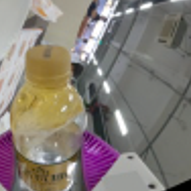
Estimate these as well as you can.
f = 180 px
Looking at this photo, what's the depth of the spot at pixel [13, 25]? A rough figure will do. Spell it out.
twelve centimetres
How far does the spot at pixel [88, 68] lie from the point of view of this shot? A rough figure will do. Spell it out.
seven hundred ninety-two centimetres
Which object lies further away from the lens, the spot at pixel [68, 137] or the spot at pixel [165, 84]?
the spot at pixel [165, 84]
